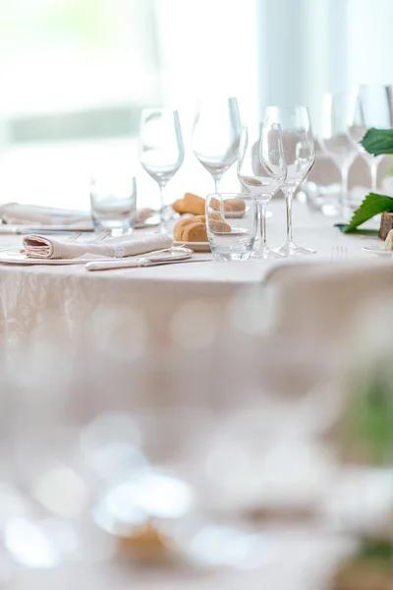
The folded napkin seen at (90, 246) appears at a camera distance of 2.32 metres.
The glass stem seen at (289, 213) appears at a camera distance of 2.40 metres.
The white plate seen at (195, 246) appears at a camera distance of 2.41 metres.
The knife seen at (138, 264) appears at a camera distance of 2.24 metres.
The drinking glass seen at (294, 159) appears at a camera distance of 2.35 metres.
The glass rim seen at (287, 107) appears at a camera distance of 2.43 metres.
